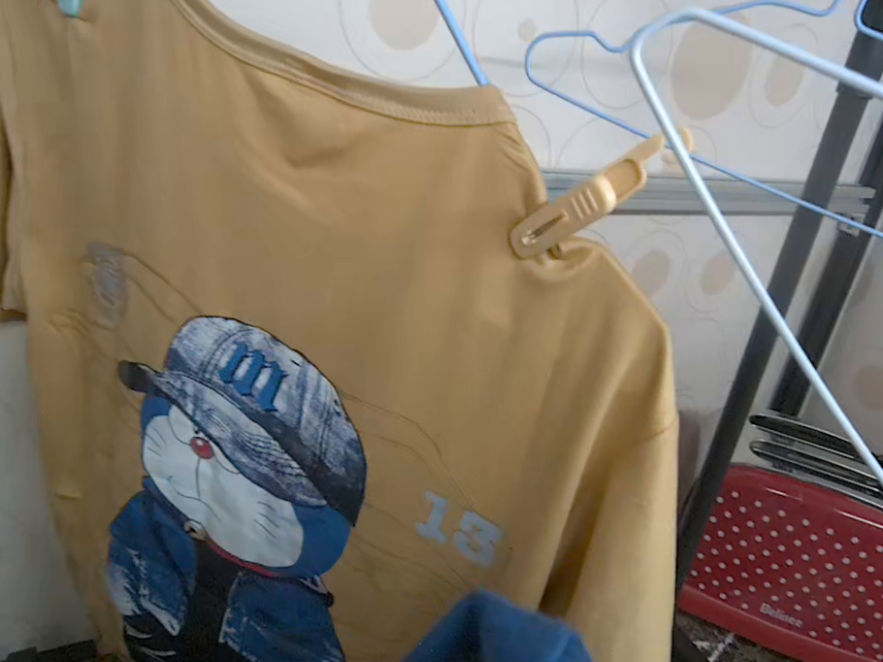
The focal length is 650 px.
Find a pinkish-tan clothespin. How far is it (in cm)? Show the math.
Location: (591, 201)
Opposite edges: (513, 249), (644, 166)
Size in the image = √((644 - 513)² + (249 - 166)²) = 155 px
True size ≈ 5.8 cm
Depth = focal length · true size / size in the image = 650 · 5.8 / 155 = 24.3 cm
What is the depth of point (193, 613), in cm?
43.7
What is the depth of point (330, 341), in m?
0.32
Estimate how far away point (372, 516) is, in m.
0.34
